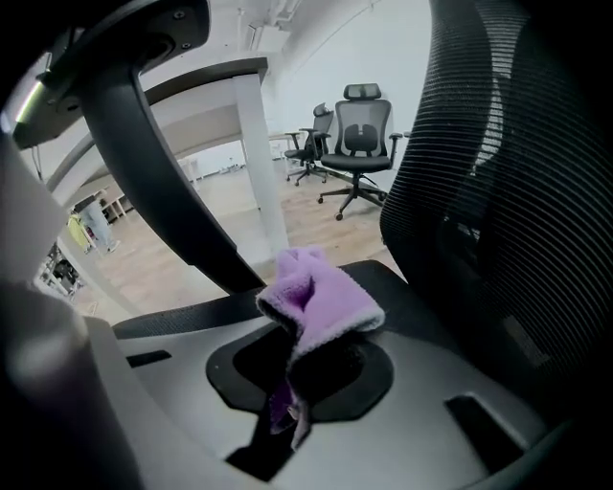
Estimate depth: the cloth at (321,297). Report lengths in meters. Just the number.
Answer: 0.089
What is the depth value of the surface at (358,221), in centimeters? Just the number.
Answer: 109.0
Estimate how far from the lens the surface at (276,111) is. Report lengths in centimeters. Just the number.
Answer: 333.3
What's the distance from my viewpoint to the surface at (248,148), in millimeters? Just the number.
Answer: 261
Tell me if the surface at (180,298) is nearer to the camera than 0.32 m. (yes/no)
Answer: No
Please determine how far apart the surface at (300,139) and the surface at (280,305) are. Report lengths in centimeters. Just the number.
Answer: 263.7
